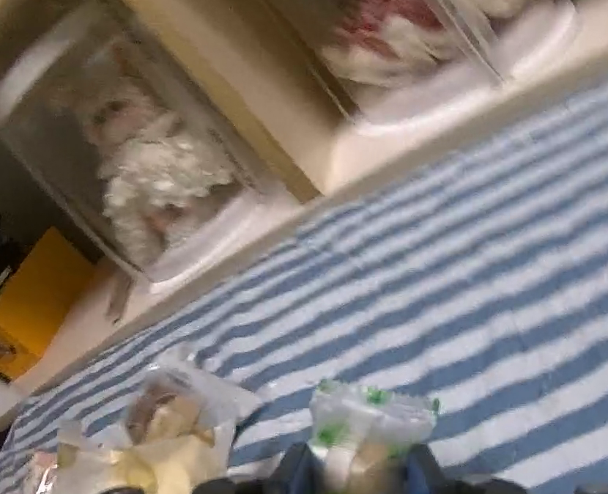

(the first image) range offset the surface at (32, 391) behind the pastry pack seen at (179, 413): 264 mm
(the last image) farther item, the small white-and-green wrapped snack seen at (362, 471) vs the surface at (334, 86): The surface at (334, 86)
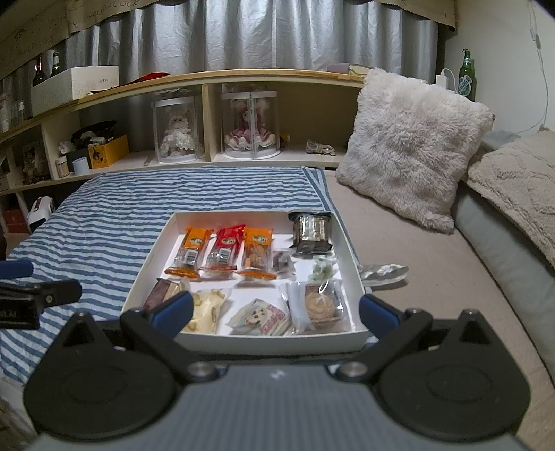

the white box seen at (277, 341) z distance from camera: 275 mm
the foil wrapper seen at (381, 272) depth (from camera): 427 mm
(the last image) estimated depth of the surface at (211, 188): 641 mm
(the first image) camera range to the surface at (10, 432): 507 mm
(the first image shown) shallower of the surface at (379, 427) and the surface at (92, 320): The surface at (379, 427)
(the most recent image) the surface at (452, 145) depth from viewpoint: 477 mm
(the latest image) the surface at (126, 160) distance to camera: 839 mm
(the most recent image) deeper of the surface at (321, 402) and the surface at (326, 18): The surface at (326, 18)
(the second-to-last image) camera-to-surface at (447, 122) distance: 325 mm
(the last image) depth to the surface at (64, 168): 749 mm
